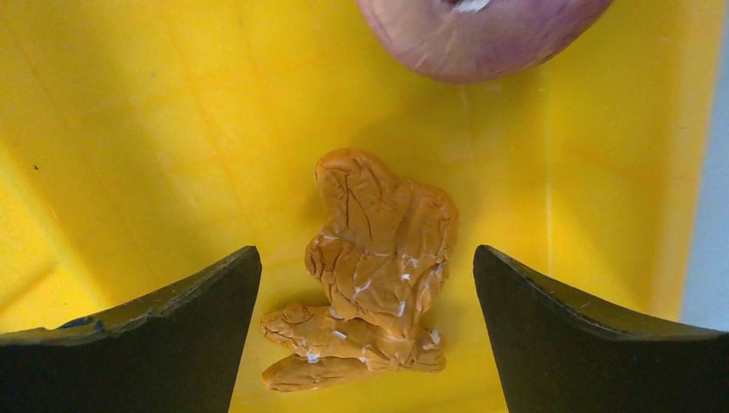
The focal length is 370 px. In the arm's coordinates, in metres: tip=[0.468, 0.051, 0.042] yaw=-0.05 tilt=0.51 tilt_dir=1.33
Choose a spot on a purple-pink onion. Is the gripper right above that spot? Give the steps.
Purple-pink onion: pixel (462, 40)
Spot straight below the gripper: (366, 250)
Error right in the image ≈ 0.021 m
Error up in the image ≈ 0.076 m
Image right, in the arm's axes = (cos(yaw), sin(yaw)) = (cos(-0.05), sin(-0.05)) = (0.999, -0.050)
Image up, in the arm's axes = (-sin(yaw), cos(yaw)) = (0.050, 0.999)
Move = error right × image right + error up × image up = 0.021 × (0.999, -0.050) + 0.076 × (0.050, 0.999) = (0.025, 0.075) m
New position = tip + move = (0.468, 0.051) + (0.025, 0.075) = (0.493, 0.126) m
Length of the move = √(0.025² + 0.075²) = 0.079 m
Lined up (within 0.02 m)? 0.079 ≥ 0.02, so no
